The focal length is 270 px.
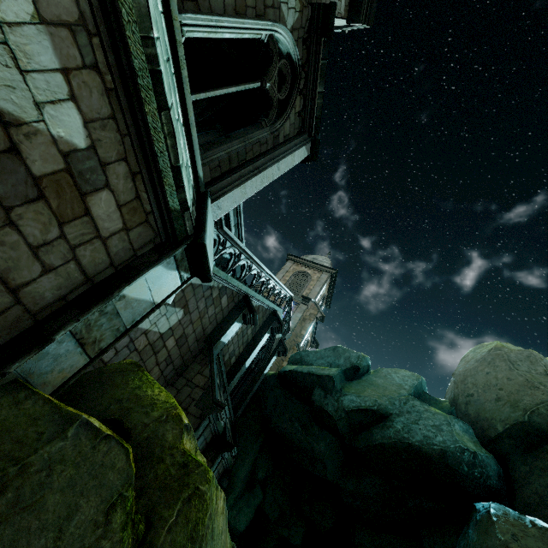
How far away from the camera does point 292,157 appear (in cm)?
795

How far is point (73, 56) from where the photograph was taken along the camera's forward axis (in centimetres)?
245

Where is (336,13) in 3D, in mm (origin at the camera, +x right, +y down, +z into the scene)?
(1857, -7694, 8086)

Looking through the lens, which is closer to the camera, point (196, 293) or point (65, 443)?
point (65, 443)

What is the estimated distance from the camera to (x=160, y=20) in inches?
129

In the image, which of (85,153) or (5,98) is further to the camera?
(85,153)

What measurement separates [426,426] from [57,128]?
482 inches

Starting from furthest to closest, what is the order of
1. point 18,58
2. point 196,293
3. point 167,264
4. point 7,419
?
point 196,293 → point 167,264 → point 7,419 → point 18,58

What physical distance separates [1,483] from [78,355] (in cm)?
130

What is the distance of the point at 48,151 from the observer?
2.53 metres

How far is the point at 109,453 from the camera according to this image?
2506 millimetres

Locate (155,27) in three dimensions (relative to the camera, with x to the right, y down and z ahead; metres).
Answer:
(-1.21, -2.52, 2.80)

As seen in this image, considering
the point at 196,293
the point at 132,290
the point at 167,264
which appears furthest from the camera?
the point at 196,293

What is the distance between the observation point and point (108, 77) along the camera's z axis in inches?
108

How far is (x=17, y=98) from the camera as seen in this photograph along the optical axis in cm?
223

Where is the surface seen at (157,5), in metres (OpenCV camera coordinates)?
(-1.34, -3.08, 3.14)

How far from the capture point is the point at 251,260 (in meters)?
9.79

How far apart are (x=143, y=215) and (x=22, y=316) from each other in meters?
1.70

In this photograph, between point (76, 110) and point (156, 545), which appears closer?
point (156, 545)

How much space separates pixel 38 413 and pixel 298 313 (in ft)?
70.1

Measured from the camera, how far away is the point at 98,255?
3279 millimetres

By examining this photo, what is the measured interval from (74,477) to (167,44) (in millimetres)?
4917

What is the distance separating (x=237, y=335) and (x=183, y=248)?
7.70 metres
